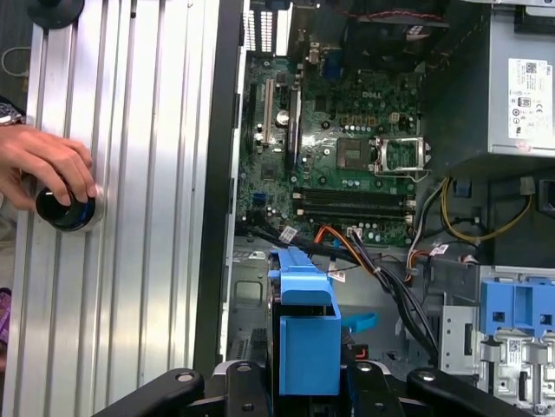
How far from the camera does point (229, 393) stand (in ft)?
0.32

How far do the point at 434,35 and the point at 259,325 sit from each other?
391 millimetres

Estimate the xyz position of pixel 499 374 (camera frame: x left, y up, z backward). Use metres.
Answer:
(-0.202, -0.146, -0.307)

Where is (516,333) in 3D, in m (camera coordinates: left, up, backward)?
(-0.218, -0.109, -0.307)

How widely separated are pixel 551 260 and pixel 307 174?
0.28 m

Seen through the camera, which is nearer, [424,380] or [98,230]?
[424,380]

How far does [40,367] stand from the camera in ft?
1.47

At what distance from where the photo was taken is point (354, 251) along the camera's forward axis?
0.40 metres

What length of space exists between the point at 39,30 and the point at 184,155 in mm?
274

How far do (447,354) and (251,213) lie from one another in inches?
9.98

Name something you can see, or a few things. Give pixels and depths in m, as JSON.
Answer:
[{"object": "disk", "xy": [305, 326], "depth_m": 0.114}]

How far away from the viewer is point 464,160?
1.180ft

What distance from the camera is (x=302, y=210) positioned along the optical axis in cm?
43.4

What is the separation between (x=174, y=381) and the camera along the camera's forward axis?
10.4 cm

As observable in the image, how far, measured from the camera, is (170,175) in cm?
47.3

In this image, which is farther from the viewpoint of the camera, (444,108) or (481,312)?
(444,108)

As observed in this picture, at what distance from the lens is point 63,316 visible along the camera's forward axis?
0.46 m

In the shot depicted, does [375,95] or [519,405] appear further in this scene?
[375,95]
